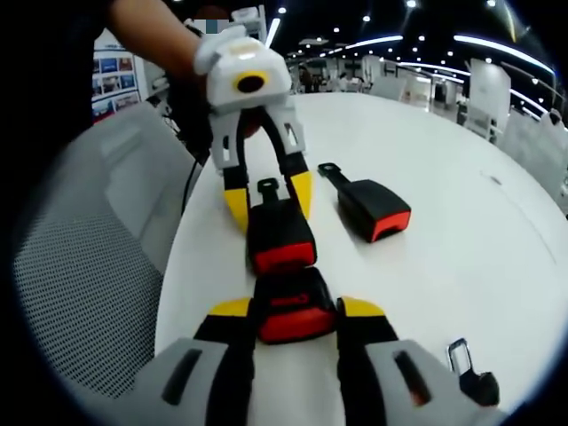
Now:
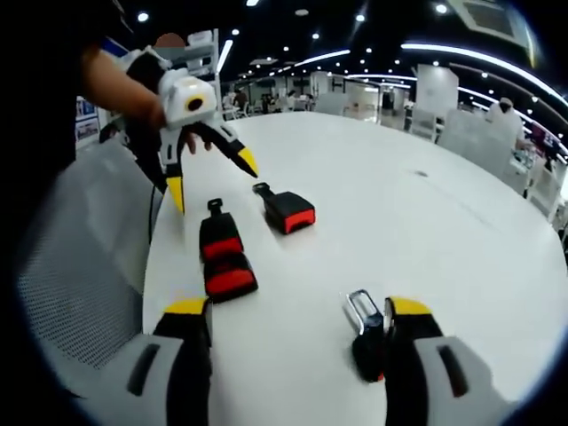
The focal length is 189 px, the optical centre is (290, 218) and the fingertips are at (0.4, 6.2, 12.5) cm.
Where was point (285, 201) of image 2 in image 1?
[369, 195]
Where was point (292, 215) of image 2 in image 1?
[384, 217]
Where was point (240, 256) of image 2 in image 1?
[313, 278]
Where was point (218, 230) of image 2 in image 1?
[276, 230]
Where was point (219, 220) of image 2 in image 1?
[276, 212]
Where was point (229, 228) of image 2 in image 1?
[293, 227]
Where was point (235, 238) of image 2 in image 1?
[304, 244]
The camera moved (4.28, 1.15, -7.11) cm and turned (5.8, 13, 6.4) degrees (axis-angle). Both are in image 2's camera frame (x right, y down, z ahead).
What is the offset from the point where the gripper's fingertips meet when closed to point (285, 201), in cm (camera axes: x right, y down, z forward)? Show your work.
Same point in image 1: (369, 195)
Lens distortion: too large to triangulate
Depth ~ 25.4 cm
Right of the camera = (x - centre x) * depth / focal length = (285 - 290) * 25.4 / 189 = -0.7 cm
Down from the camera = (y - centre y) * depth / focal length = (201 - 218) * 25.4 / 189 = -2.3 cm
From the fingertips = (right, down, depth) - fingertips = (-0.7, -2.3, 25.4) - (0.4, 6.2, 12.5) = (-1.1, -8.5, 12.9) cm
If I closed now, would that point be between the fingertips? no
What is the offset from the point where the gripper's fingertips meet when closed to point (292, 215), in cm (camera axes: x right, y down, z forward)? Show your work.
Same point in image 1: (384, 217)
Lens distortion: too large to triangulate
Depth ~ 22.8 cm
Right of the camera = (x - centre x) * depth / focal length = (292 - 290) * 22.8 / 189 = 0.2 cm
Down from the camera = (y - centre y) * depth / focal length = (215 - 218) * 22.8 / 189 = -0.4 cm
From the fingertips = (right, down, depth) - fingertips = (0.2, -0.4, 22.8) - (0.4, 6.2, 12.5) = (-0.2, -6.6, 10.3) cm
If I closed now, would that point be between the fingertips? no
